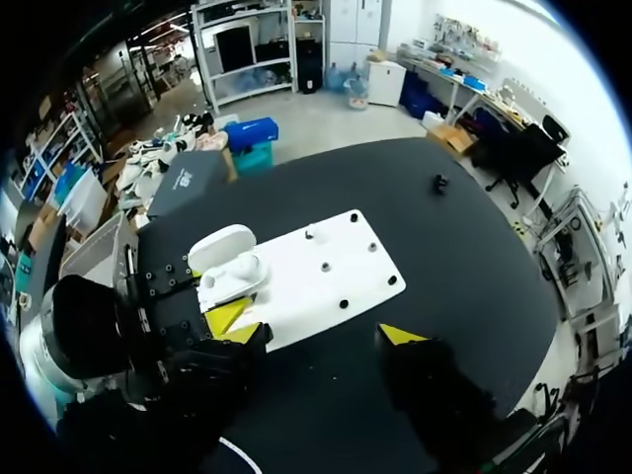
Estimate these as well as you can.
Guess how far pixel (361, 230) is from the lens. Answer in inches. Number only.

13.2

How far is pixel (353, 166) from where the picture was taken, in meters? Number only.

0.426

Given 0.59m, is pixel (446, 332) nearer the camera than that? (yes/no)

yes

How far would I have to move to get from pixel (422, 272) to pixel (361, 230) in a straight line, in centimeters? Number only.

12.1

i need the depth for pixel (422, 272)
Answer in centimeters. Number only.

30.9

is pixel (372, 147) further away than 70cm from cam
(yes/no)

no

